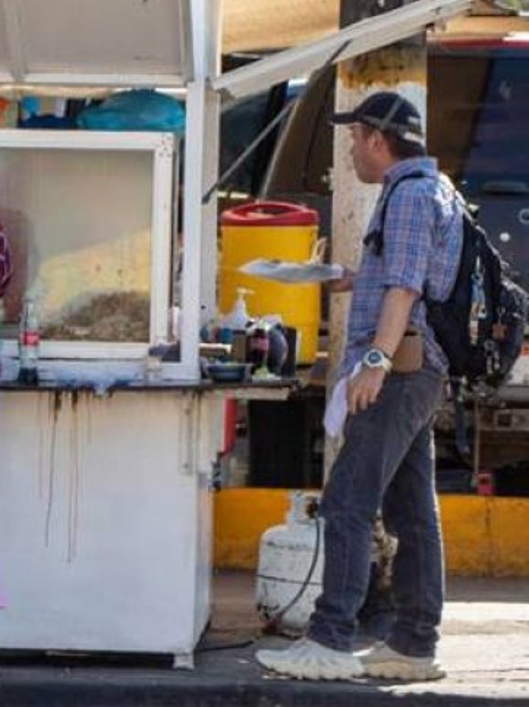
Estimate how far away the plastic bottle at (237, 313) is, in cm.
1868.7
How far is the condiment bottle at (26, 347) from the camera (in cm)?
1748.4
